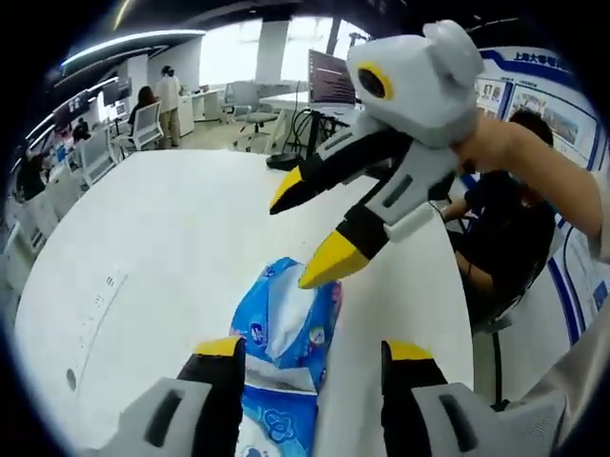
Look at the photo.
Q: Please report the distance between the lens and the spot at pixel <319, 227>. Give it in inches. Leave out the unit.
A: 13.4
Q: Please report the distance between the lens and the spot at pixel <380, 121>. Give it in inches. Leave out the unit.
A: 4.9
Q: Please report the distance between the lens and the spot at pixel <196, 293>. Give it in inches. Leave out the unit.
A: 9.0
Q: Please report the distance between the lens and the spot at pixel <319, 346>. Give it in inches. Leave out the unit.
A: 6.6
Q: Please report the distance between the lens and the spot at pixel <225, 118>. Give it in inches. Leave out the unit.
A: 118.1
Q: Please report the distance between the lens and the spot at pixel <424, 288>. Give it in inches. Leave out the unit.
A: 11.1
